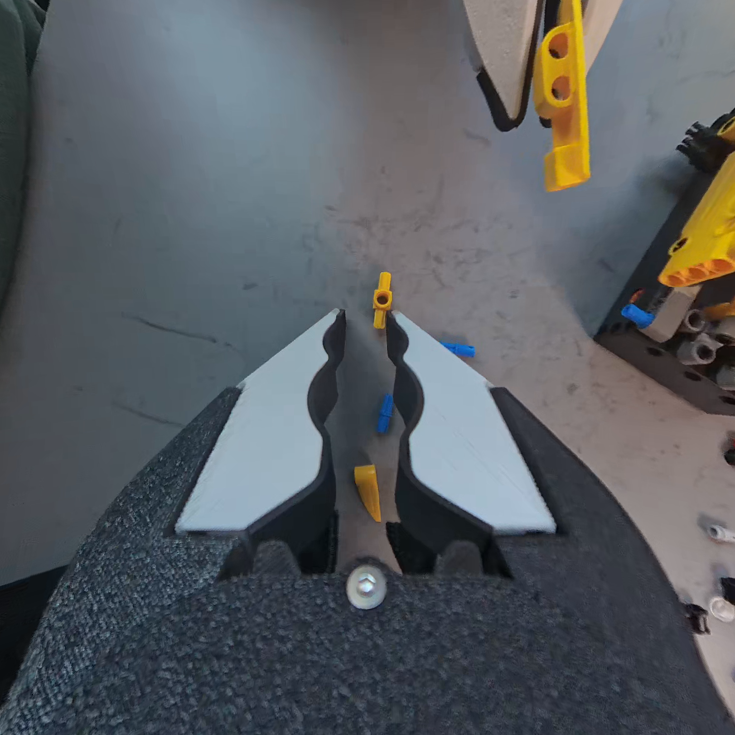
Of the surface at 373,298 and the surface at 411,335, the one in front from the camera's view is the surface at 411,335.
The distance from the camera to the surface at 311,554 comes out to 15 centimeters.
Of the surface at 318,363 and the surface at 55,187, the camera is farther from the surface at 55,187.
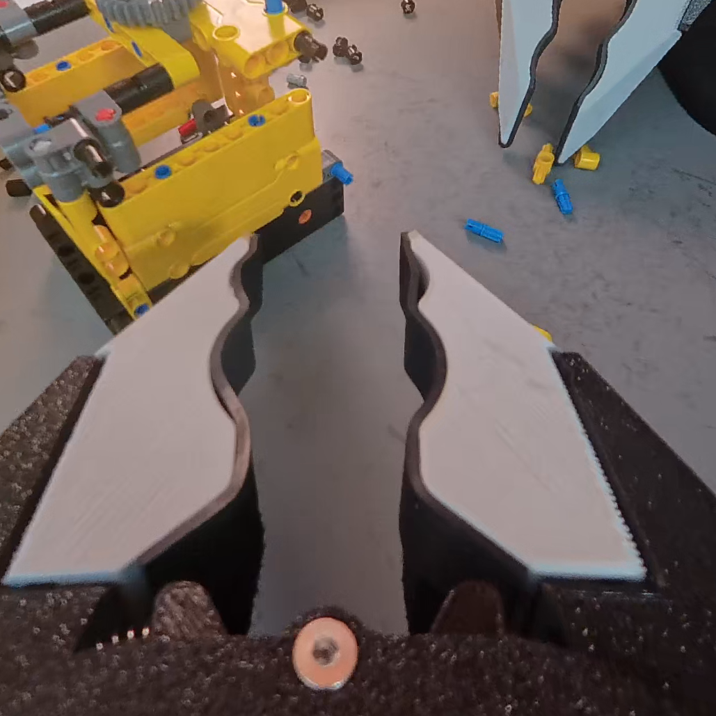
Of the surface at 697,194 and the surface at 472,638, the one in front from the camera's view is the surface at 472,638.
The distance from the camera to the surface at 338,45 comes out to 28 centimeters.
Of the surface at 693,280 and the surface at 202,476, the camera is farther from the surface at 693,280.
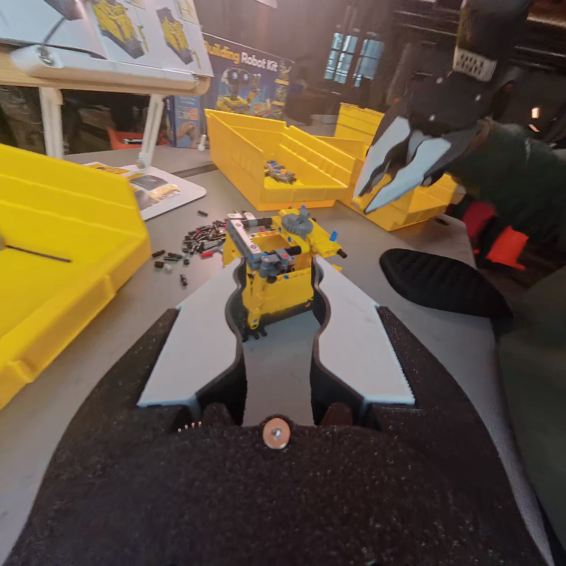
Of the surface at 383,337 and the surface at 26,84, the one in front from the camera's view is the surface at 383,337.
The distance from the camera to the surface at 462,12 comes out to 19 centimeters.
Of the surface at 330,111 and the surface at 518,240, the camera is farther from the surface at 518,240.
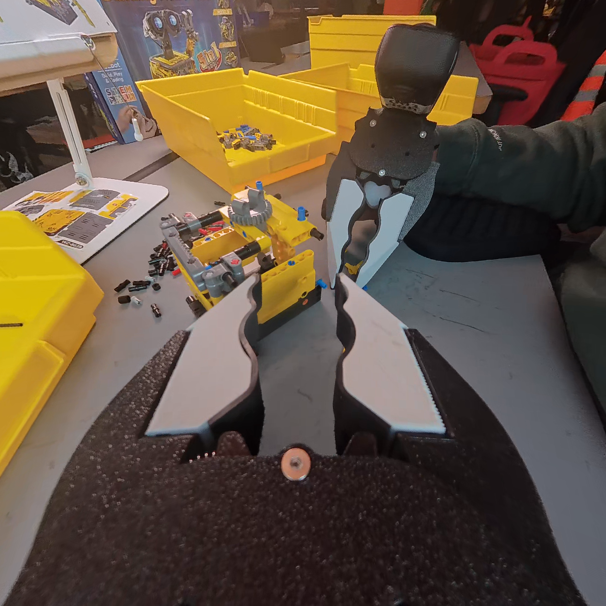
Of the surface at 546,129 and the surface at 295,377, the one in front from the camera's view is the surface at 295,377.
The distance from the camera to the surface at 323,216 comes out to 28 centimeters.
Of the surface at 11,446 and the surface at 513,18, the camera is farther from the surface at 513,18.
